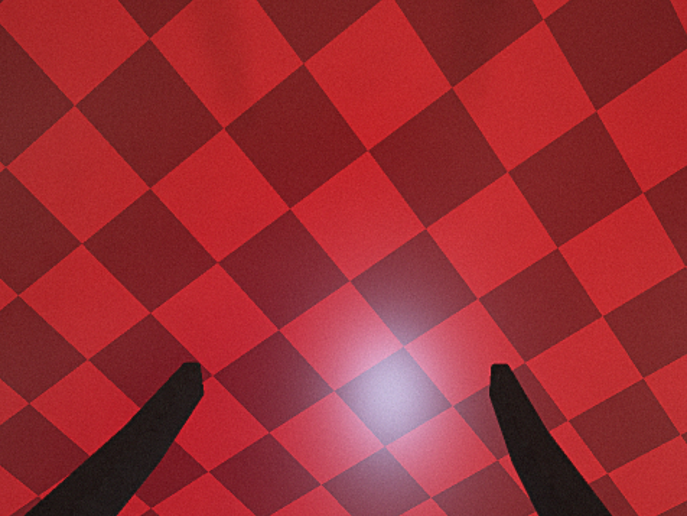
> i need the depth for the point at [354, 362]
The camera is 0.193 meters from the point at [354, 362].
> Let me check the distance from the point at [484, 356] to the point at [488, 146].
roughly 0.087 meters
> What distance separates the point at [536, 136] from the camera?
Its depth is about 0.153 meters.
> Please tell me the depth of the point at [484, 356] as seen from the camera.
The camera is 0.186 meters from the point at [484, 356].
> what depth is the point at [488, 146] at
Close to 0.156 meters.
